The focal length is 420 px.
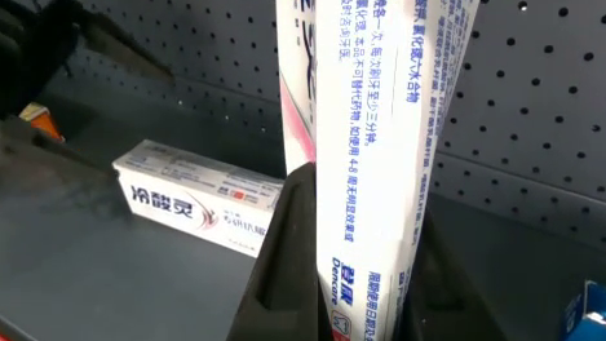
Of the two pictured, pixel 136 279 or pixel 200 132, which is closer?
pixel 136 279

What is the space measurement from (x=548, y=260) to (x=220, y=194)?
288 mm

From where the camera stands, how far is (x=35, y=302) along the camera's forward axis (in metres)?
0.36

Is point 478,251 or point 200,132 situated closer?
point 478,251

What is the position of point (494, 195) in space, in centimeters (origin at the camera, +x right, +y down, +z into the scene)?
(18.2, 2.4, 39.7)

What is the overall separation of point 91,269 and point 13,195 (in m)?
0.16

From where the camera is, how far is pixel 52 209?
0.44 metres

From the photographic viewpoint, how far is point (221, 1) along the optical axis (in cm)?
42.1

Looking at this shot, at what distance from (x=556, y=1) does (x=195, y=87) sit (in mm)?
365

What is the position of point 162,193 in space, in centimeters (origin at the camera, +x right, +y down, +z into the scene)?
(-12.7, 2.1, 39.0)

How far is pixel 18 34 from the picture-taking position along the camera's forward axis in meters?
0.31

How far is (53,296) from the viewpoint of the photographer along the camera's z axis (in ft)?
1.18

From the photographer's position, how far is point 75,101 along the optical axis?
58.6cm

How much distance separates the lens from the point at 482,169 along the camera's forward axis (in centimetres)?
39.1

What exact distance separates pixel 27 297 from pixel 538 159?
0.45 m

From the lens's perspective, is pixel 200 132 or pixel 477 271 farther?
pixel 200 132

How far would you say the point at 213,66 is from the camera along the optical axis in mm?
474
